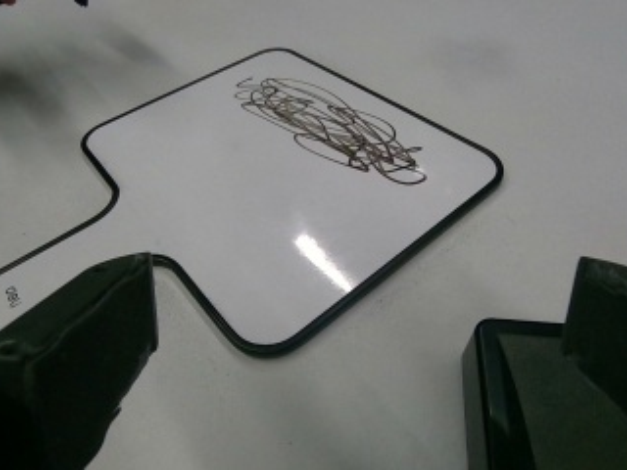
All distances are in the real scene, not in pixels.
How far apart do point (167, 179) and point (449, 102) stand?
6.89 inches

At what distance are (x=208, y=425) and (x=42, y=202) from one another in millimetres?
166

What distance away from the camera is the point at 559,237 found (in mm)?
189

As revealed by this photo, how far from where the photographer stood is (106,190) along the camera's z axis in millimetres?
236

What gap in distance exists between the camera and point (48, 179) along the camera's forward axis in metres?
0.250

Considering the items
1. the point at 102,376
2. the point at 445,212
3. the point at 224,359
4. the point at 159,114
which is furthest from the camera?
the point at 159,114

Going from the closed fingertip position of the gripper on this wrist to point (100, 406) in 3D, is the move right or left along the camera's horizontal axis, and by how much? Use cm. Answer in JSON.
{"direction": "left", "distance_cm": 4.4}

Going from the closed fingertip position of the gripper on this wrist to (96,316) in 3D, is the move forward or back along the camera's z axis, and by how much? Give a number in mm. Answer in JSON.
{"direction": "back", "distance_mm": 45}

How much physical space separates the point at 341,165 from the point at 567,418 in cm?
15.2

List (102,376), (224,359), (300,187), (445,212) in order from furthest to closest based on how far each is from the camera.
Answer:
(300,187) > (445,212) > (224,359) > (102,376)

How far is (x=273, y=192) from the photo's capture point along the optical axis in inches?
8.61

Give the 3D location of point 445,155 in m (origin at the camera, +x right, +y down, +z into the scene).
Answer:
(0.070, -0.042, 0.226)

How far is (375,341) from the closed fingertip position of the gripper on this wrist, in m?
0.065

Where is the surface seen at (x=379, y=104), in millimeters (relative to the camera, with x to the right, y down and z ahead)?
(40, -80, 262)

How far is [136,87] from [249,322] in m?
0.226

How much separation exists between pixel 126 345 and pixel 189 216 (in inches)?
5.67

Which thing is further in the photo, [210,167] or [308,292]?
[210,167]

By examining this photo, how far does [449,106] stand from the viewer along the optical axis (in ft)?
0.857

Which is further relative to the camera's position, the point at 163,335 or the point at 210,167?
the point at 210,167

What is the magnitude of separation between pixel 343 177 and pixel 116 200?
0.121 m

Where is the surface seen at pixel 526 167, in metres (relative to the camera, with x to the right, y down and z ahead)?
(0.111, -0.035, 0.221)

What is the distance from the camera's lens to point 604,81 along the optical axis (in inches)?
10.44

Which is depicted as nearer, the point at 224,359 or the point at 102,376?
the point at 102,376

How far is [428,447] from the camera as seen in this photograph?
0.139 meters

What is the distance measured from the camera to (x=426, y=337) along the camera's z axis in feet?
0.539

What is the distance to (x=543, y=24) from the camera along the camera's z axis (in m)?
0.321

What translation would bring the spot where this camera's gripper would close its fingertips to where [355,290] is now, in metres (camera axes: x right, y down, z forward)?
(0.008, 0.016, 0.062)
